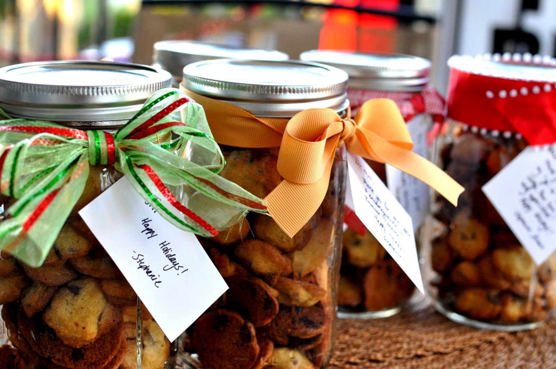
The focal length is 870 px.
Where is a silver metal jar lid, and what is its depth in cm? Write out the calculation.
Pixel: (269, 85)
Endpoints: (184, 77), (346, 92)
Size in pixels = √((346 - 184)² + (92 - 77)²) = 163 px
True size ≈ 8.9 cm
Distance from the camera = focal length · true size / size in pixels = 870 · 8.9 / 163 = 47.5 cm
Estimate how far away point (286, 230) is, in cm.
45.9
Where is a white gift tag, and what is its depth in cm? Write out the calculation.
Pixel: (154, 257)
Endpoints: (101, 194), (201, 313)
Size in pixels = √((201 - 101)² + (313 - 194)²) = 155 px
True size ≈ 8.0 cm
Distance from the camera = focal length · true size / size in pixels = 870 · 8.0 / 155 = 44.9 cm
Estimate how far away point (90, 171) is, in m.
0.437
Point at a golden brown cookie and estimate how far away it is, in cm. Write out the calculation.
Pixel: (80, 313)
Endpoints: (43, 319), (120, 308)
Size in pixels = √((120 - 43)² + (319 - 308)²) = 78 px
True size ≈ 3.9 cm
Distance from the camera = focal length · true size / size in pixels = 870 · 3.9 / 78 = 43.5 cm
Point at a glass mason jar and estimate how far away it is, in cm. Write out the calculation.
Pixel: (361, 248)
Endpoints: (375, 317), (388, 54)
Size in pixels = √((388 - 375)² + (317 - 54)²) = 263 px
True size ≈ 18.6 cm
Distance from the camera = focal length · true size / size in pixels = 870 · 18.6 / 263 = 61.5 cm
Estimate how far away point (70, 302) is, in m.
0.436
